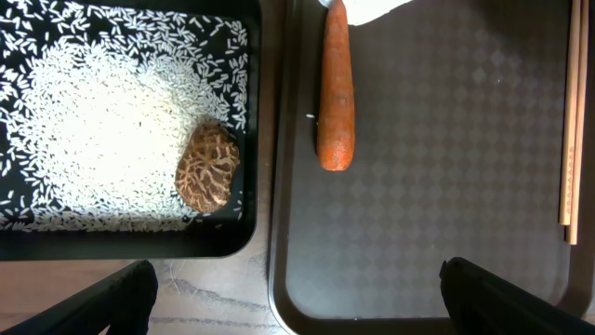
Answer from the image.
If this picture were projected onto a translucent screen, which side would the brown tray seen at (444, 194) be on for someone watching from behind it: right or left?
left
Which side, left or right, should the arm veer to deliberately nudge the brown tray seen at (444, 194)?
right
